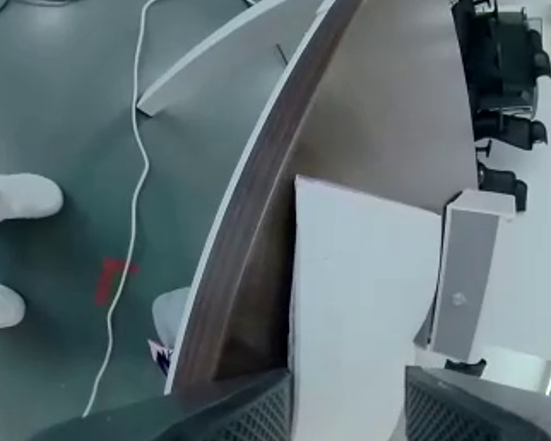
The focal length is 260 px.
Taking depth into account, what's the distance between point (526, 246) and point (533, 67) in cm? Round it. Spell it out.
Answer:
One hundred sixty-nine centimetres
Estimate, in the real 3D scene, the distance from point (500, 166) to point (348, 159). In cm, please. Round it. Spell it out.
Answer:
Three hundred two centimetres
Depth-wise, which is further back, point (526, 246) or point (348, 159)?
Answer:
Point (526, 246)
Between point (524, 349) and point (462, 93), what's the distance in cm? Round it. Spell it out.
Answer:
Two hundred seventy centimetres
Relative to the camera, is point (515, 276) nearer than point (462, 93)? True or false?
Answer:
False
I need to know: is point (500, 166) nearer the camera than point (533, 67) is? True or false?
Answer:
False
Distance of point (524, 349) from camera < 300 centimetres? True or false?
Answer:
True
